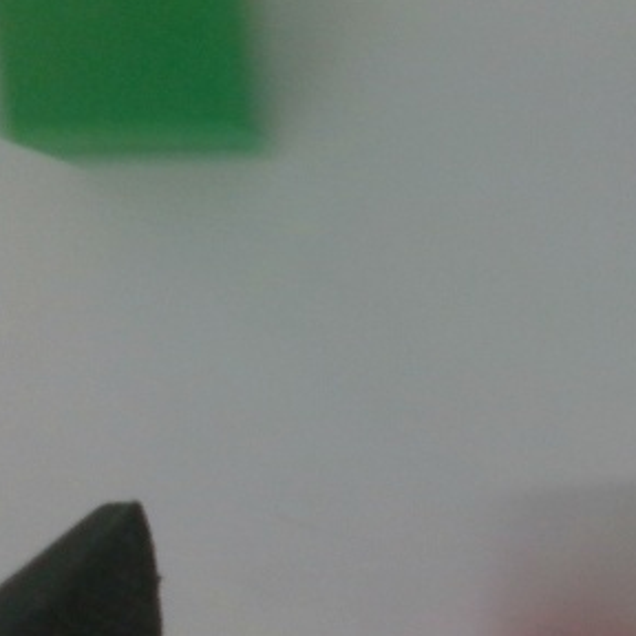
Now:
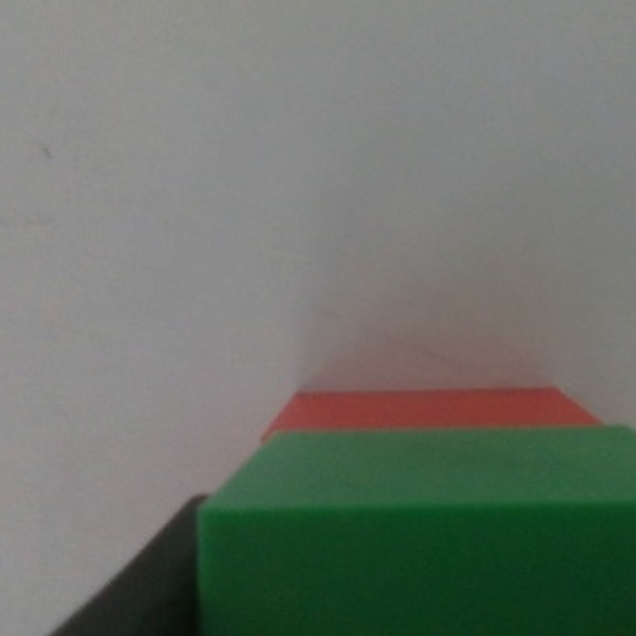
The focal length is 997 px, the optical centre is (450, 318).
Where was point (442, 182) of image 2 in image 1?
[605, 526]
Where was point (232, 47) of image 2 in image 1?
[458, 450]
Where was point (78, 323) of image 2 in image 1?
out of view
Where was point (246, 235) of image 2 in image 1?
[476, 576]
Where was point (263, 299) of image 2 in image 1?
[491, 619]
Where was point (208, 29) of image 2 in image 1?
[441, 439]
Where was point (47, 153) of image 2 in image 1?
[339, 534]
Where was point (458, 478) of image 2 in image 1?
out of view
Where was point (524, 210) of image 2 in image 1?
out of view
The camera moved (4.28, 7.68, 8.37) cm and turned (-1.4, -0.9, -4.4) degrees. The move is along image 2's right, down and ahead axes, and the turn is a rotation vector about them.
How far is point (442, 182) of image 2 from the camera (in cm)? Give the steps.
In image 1: (605, 526)
Lens distortion: small
Without the rotation = (605, 526) rotated by (1.4, 0.9, 4.4) degrees = (605, 513)
Disparity in y = 513 - 182 = 331 px
Pixels from centre = 513 - 318 = 195 px
Depth = (focal length * move down - pixels from centre * move ahead) / disparity = (997 * 7.68 - 195 * 8.37) / 331 = (7656.96 - 1632.15) / 331 = 6024.81 / 331 = 18.2 cm
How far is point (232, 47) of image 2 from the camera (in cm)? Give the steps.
In image 1: (458, 450)
Lens distortion: small
Without the rotation = (458, 450) rotated by (1.4, 0.9, 4.4) degrees = (464, 426)
Disparity in y = 426 - 47 = 379 px
Pixels from centre = 426 - 318 = 108 px
Depth = (focal length * move down - pixels from centre * move ahead) / disparity = (997 * 7.68 - 108 * 8.37) / 379 = (7656.96 - 903.96) / 379 = 6753 / 379 = 17.8 cm
